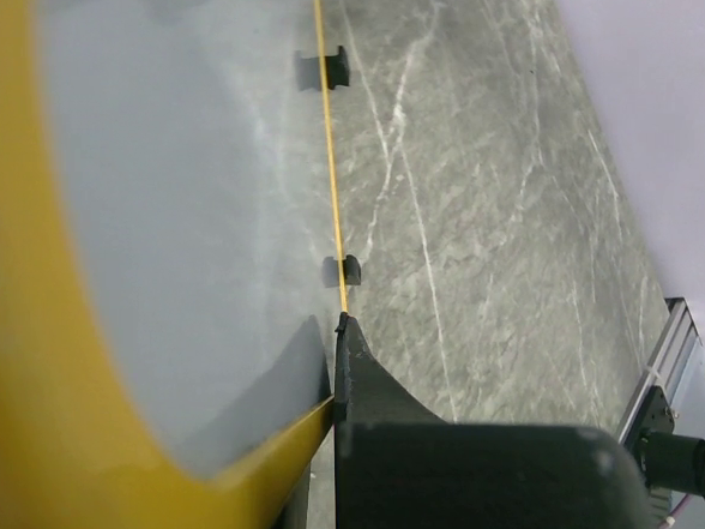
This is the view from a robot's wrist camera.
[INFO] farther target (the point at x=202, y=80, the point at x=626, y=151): The point at x=626, y=151
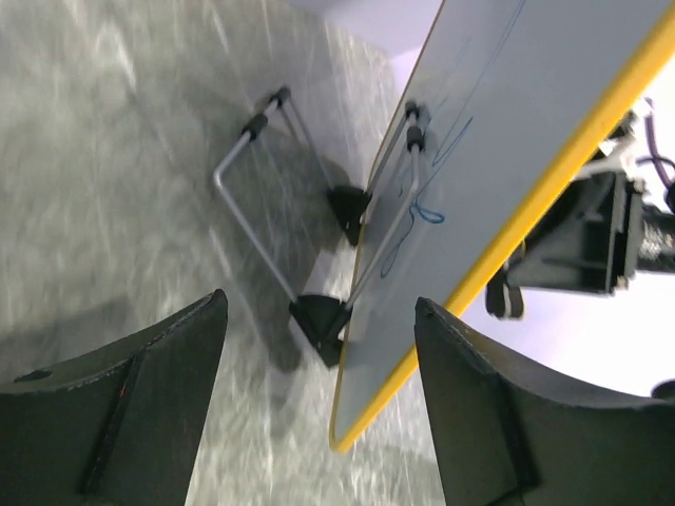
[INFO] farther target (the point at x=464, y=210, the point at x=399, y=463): The point at x=399, y=463
